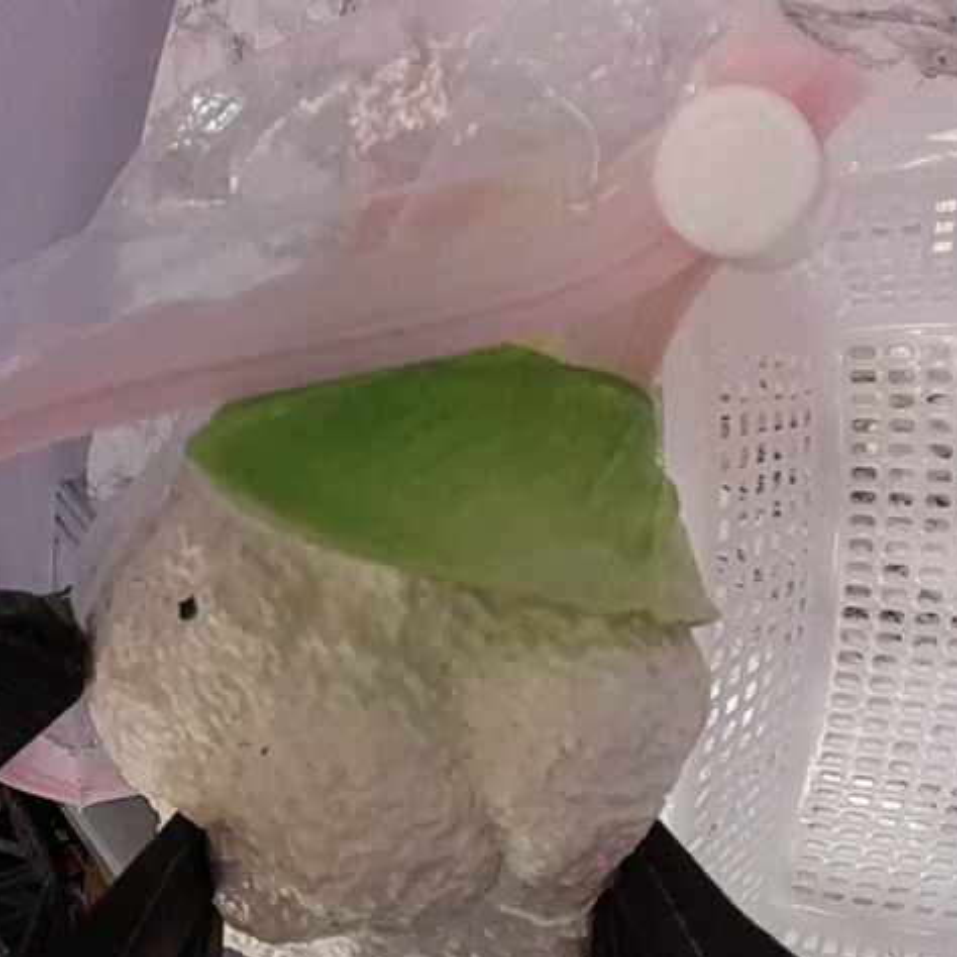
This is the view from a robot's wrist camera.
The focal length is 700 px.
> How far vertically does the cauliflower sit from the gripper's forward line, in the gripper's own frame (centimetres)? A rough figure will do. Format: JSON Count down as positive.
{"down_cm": -4}
